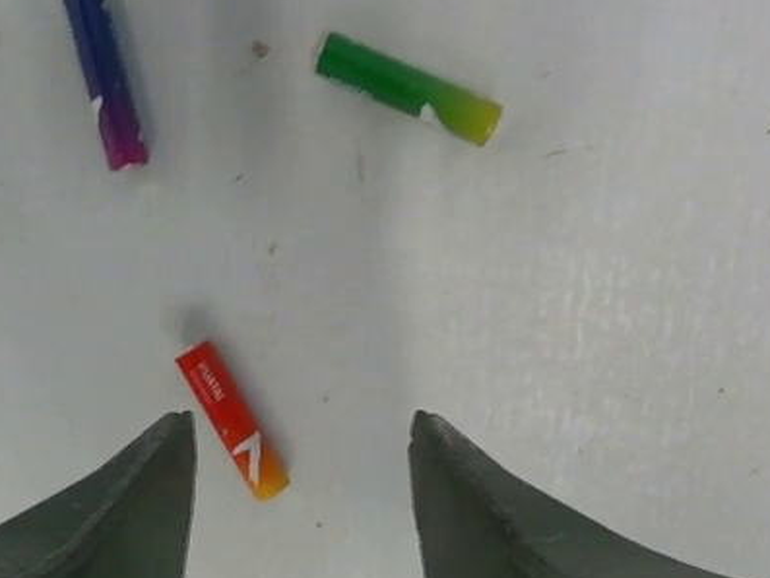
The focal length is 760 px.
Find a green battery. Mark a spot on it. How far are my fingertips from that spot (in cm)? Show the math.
Where the fingertips would meet: at (301, 432), depth ≈ 14.9 cm
Green battery: at (348, 61), depth ≈ 17.2 cm
Ahead = object depth - fingertip depth = 17.2 - 14.9 = 2.3 cm
Right of the fingertips ≈ 1.0 cm
Down from the fingertips ≈ -8.2 cm
Distance = sqrt(ahead^2 + right^2 + down^2) = sqrt(2.3^2 + 1.0^2 + (-8.2)^2) = 8.6 cm
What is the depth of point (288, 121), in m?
0.183
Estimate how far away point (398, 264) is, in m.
0.186
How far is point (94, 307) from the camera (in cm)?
19.7
